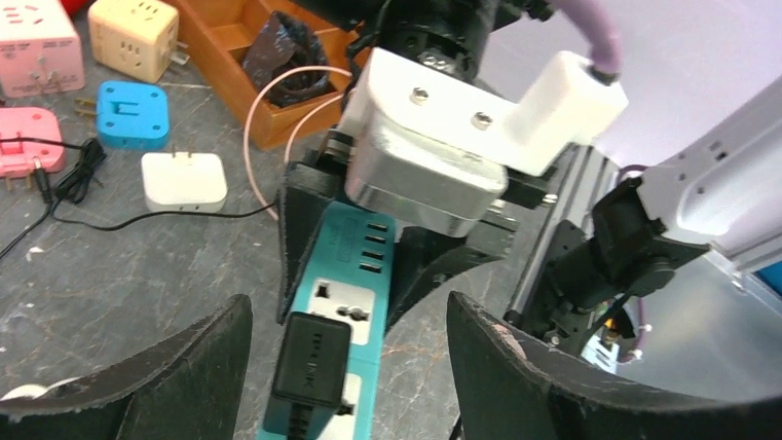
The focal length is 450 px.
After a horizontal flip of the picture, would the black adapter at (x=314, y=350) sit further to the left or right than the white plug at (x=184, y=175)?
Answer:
Left
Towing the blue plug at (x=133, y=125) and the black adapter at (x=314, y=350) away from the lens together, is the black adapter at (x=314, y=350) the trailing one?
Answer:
Yes
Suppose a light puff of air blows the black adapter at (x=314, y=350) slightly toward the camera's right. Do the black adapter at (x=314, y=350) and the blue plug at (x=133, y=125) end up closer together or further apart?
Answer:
Further apart
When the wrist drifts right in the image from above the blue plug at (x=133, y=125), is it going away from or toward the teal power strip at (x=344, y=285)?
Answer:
Toward
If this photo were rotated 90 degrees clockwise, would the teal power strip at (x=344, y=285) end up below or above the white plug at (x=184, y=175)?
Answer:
Below
